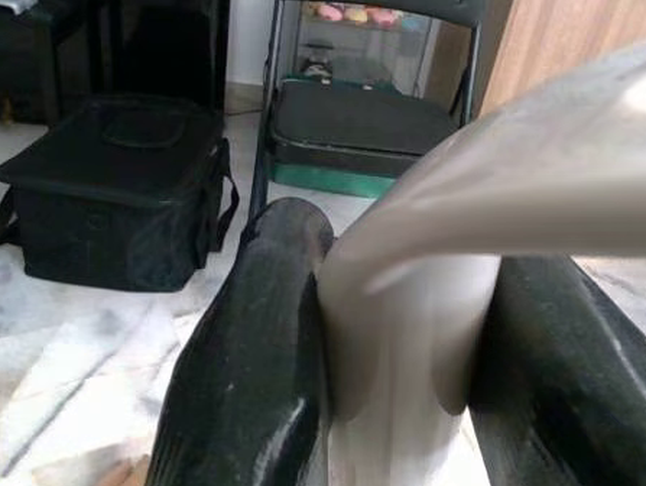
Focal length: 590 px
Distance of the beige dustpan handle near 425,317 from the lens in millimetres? Around 66 millimeters
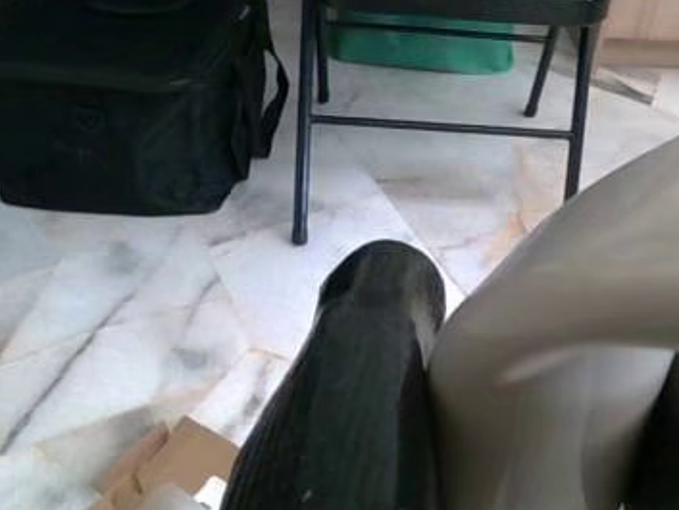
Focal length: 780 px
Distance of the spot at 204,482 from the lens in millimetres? Around 834 millimeters
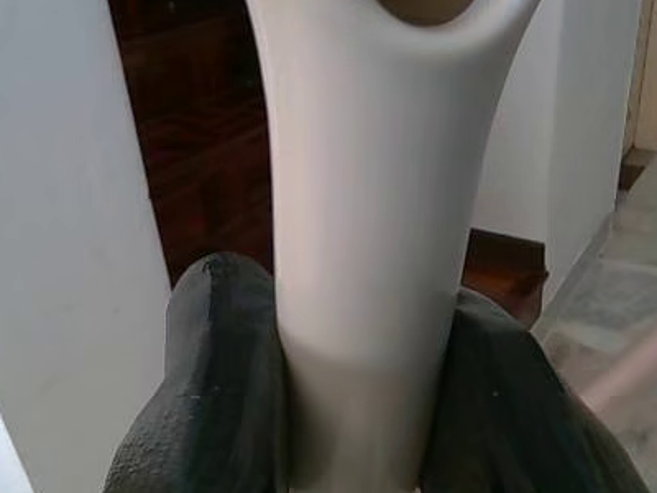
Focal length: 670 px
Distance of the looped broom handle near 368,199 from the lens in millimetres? Around 64 millimeters
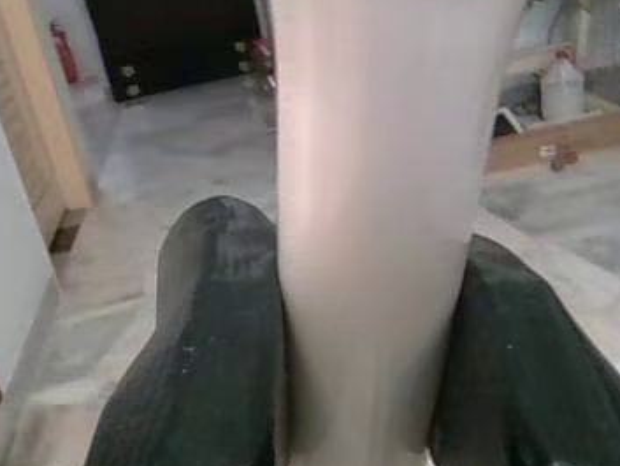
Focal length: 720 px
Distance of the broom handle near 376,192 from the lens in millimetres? Around 66 millimeters
